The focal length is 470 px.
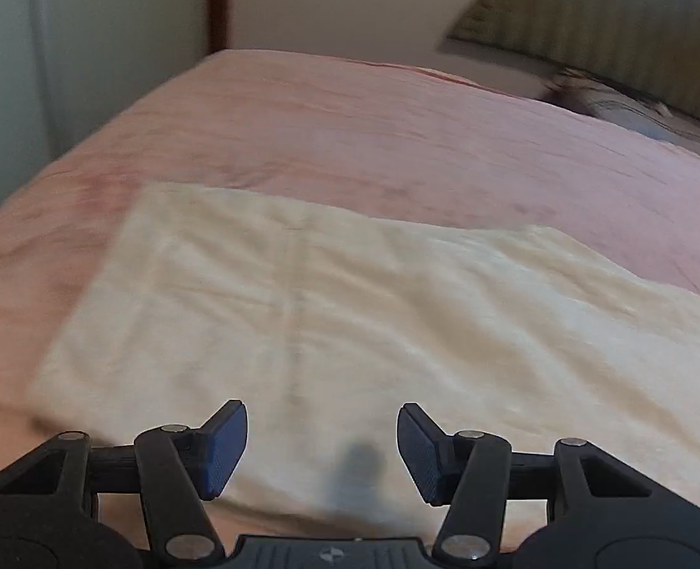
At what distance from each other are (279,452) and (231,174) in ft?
0.857

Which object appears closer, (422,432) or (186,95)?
(422,432)

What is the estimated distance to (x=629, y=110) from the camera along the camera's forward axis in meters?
1.033

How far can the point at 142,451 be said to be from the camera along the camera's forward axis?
8.8 cm

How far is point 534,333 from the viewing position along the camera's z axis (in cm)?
27.0

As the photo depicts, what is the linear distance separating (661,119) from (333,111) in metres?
1.176

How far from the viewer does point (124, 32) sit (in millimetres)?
924

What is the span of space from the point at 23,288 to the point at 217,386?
0.489 ft

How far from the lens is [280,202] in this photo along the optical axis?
29.8 cm

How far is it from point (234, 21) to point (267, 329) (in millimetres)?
1532

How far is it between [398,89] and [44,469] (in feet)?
2.114

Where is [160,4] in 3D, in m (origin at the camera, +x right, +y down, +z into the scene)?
(-0.509, -0.774, 1.041)

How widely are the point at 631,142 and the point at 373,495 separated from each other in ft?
2.519

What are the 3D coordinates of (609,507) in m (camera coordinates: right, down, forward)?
(0.043, 0.036, 0.063)

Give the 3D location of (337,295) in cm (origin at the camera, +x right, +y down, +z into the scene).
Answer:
(-0.7, 0.6, 26.3)

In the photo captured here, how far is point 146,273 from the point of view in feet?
0.811

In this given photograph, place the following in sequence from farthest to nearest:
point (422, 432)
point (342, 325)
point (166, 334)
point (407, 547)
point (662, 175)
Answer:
point (662, 175) > point (342, 325) > point (166, 334) > point (422, 432) > point (407, 547)

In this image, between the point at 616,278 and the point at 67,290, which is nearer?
the point at 67,290

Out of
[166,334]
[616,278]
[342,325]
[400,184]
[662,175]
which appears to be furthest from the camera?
[662,175]

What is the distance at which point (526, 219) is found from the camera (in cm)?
40.3

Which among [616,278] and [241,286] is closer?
[241,286]

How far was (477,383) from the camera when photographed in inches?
9.15

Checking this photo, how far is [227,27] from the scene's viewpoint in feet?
4.588
